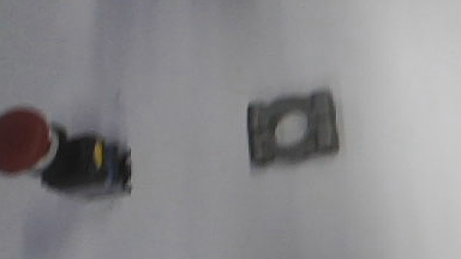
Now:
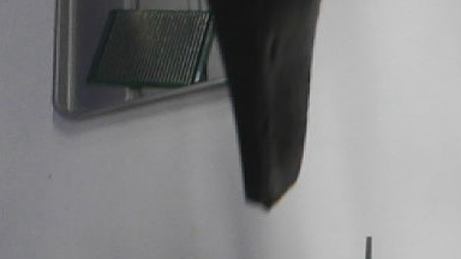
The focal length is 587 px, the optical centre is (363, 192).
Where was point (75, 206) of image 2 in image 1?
[180, 19]
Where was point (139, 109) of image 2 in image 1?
out of view
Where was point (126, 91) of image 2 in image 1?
out of view
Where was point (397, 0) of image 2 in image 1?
out of view
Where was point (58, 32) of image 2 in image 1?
out of view
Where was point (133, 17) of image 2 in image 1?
out of view
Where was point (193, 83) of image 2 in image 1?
out of view
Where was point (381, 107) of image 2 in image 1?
out of view
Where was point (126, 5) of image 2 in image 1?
out of view
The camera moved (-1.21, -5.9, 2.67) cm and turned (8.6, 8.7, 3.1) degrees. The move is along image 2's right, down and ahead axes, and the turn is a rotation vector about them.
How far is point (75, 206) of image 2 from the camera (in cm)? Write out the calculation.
In image 1: (180, 19)
Lens distortion: small
With the camera's turn undone = (180, 19) rotated by (-8.6, -8.7, -3.1) degrees = (77, 117)
Parallax in y = 117 - 206 = -89 px
Pixels from centre = 117 - 192 = -75 px
Depth = (focal length * move down - pixels from centre * move ahead) / parallax = (587 * (-5.9) - (-75) * 2.67) / (-89) = (-3463.3 - (-200.25)) / (-89) = -3263.05 / (-89) = 36.7 cm
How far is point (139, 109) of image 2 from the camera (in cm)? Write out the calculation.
In image 1: out of view, so can't triangulate
Depth by eye ~ 38.6 cm
